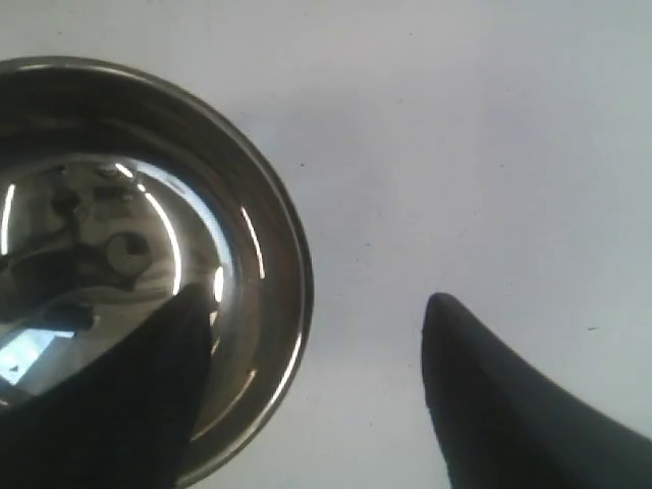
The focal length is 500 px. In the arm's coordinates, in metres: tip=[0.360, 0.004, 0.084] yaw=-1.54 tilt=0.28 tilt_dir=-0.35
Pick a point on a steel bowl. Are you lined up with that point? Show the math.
Steel bowl: at (125, 175)
Going straight down, the gripper lands at: (319, 328)
Gap right in the picture ≈ -0.059 m
Gap up in the picture ≈ 0.044 m
Picture right, in the arm's axes = (cos(yaw), sin(yaw)) = (cos(-1.54), sin(-1.54)) = (0.031, -1.000)
Picture up, in the arm's axes = (-sin(yaw), cos(yaw)) = (1.000, 0.031)
Move = gap right · picture right + gap up · picture up = -0.059 · (0.031, -1.000) + 0.044 · (1.000, 0.031) = (0.042, 0.060) m
Target = tip + move = (0.360, 0.004) + (0.042, 0.060) = (0.402, 0.064) m
Distance to move = √(0.042² + 0.060²) = 0.073 m
Lined up (within 0.02 m)? 0.073 ≥ 0.02, so no
